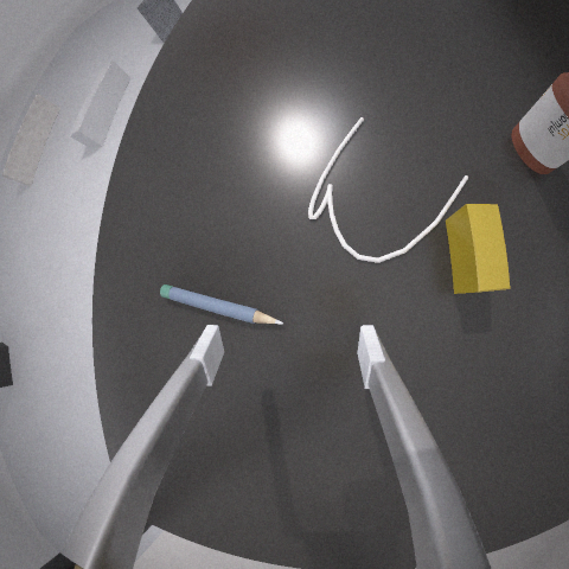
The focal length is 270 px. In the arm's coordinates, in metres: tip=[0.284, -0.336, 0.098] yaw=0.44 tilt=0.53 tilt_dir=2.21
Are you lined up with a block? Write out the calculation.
Block: pixel (478, 249)
Spot straight below the gripper: (304, 328)
Gap right in the picture ≈ 0.110 m
Gap up in the picture ≈ 0.048 m
Picture right, in the arm's axes = (cos(yaw), sin(yaw)) = (cos(0.44), sin(0.44)) = (0.905, 0.426)
Picture up, in the arm's axes = (-sin(yaw), cos(yaw)) = (-0.426, 0.905)
Move = gap right × picture right + gap up × picture up = 0.110 × (0.905, 0.426) + 0.048 × (-0.426, 0.905) = (0.079, 0.090) m
New position = tip + move = (0.284, -0.336) + (0.079, 0.090) = (0.363, -0.246) m
Distance to move = √(0.079² + 0.090²) = 0.120 m
Lined up (within 0.02 m)? 0.120 ≥ 0.02, so no
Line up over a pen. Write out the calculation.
Pen: pixel (216, 305)
Spot straight below the gripper: (304, 328)
Gap right in the picture ≈ -0.062 m
Gap up in the picture ≈ 0.016 m
Picture right, in the arm's axes = (cos(yaw), sin(yaw)) = (cos(0.44), sin(0.44)) = (0.905, 0.426)
Picture up, in the arm's axes = (-sin(yaw), cos(yaw)) = (-0.426, 0.905)
Move = gap right × picture right + gap up × picture up = -0.062 × (0.905, 0.426) + 0.016 × (-0.426, 0.905) = (-0.063, -0.012) m
New position = tip + move = (0.284, -0.336) + (-0.063, -0.012) = (0.221, -0.348) m
Distance to move = √((-0.063)² + (-0.012)²) = 0.064 m
Lined up to begin with (within 0.02 m)? 0.064 ≥ 0.02, so no
